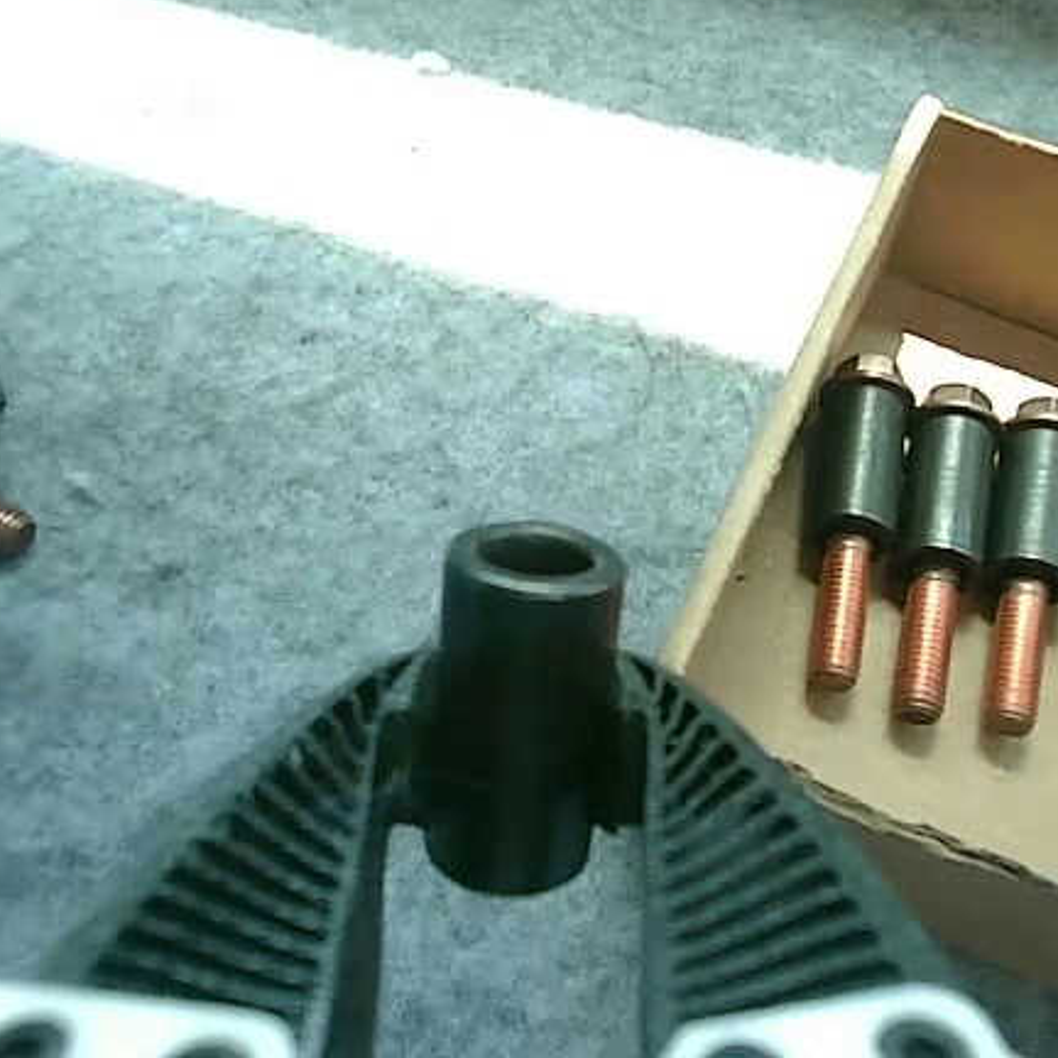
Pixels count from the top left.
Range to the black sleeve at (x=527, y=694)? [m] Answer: 0.11 m
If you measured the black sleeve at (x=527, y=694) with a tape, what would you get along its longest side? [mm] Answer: 39 mm
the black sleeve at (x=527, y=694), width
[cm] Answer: 2 cm
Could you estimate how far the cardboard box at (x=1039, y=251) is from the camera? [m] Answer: 0.26 m
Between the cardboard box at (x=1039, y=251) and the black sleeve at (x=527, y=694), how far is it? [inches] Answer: 8 in
